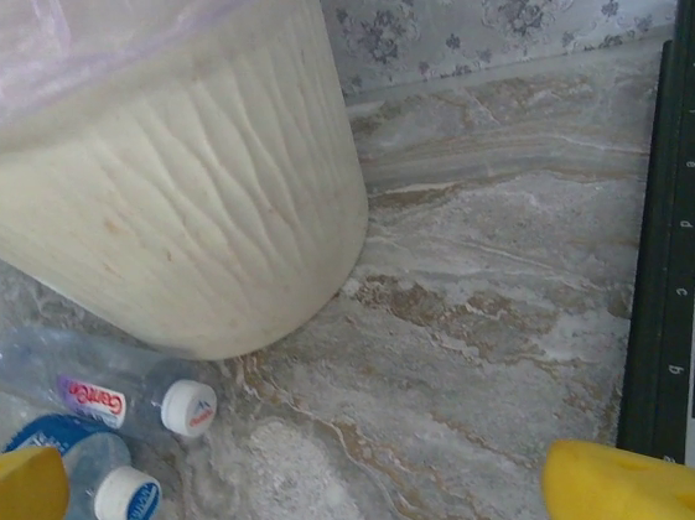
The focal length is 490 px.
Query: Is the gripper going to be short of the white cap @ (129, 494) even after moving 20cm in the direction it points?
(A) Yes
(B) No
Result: B
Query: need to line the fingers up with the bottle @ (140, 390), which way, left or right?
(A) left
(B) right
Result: A
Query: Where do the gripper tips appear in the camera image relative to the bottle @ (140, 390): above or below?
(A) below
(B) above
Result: A
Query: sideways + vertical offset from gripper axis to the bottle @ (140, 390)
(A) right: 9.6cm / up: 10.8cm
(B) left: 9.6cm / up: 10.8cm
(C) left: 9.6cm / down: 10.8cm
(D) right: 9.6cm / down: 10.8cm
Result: C
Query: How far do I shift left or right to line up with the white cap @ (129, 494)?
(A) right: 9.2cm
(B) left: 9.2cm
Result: B
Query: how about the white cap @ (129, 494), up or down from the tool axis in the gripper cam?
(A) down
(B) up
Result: A
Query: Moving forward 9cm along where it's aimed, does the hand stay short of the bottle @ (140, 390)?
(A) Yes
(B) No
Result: A
